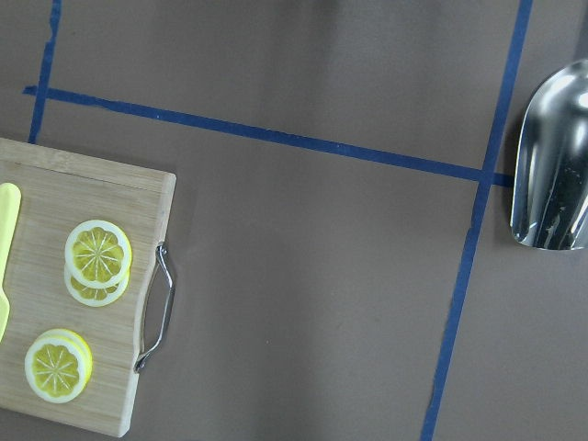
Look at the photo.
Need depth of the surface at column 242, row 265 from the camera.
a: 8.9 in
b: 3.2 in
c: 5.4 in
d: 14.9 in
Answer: d: 14.9 in
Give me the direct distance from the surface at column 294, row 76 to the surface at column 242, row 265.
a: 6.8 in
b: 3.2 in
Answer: a: 6.8 in
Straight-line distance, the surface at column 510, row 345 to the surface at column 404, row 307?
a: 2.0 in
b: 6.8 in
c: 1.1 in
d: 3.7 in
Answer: d: 3.7 in
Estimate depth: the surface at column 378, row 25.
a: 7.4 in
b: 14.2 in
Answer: b: 14.2 in
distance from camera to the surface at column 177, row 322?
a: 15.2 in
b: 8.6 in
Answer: a: 15.2 in
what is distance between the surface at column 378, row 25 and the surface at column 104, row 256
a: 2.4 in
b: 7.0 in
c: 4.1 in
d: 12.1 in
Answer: d: 12.1 in
